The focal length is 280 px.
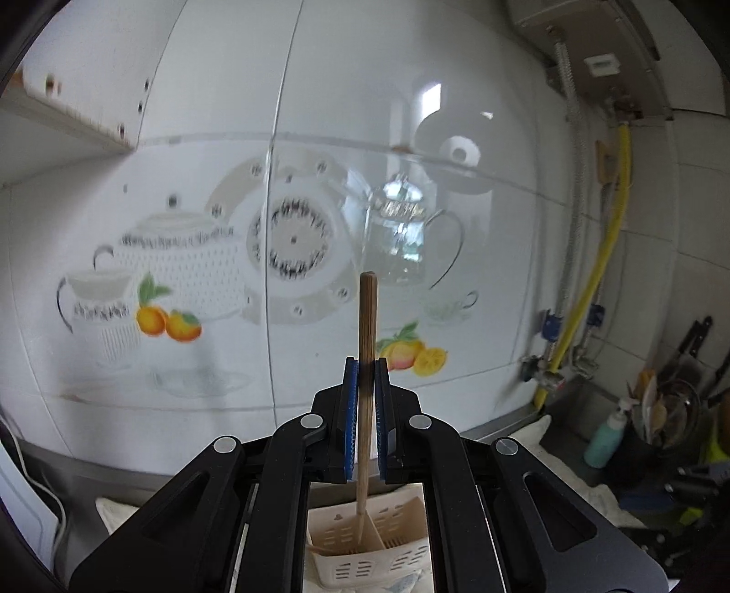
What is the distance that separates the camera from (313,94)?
0.194 meters

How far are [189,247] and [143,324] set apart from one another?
0.274ft

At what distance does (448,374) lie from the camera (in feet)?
1.083

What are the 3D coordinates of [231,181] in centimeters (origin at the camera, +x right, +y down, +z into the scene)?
(-10.8, -9.0, 19.2)

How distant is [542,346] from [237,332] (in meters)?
0.445

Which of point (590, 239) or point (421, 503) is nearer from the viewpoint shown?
point (421, 503)

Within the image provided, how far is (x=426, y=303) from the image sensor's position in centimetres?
28.9

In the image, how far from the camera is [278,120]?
19.1 cm

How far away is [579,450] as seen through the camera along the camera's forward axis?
1.378 feet

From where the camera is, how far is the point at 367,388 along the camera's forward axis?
0.118m

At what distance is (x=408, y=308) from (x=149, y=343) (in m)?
0.254

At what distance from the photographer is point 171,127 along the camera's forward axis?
6.18 inches

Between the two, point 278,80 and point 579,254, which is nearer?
point 278,80

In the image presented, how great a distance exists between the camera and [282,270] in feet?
0.744

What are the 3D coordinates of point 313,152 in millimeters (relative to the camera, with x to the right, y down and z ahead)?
(-45, -119, 210)

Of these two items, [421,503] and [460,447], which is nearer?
[460,447]

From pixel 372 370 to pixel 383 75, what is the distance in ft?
0.848
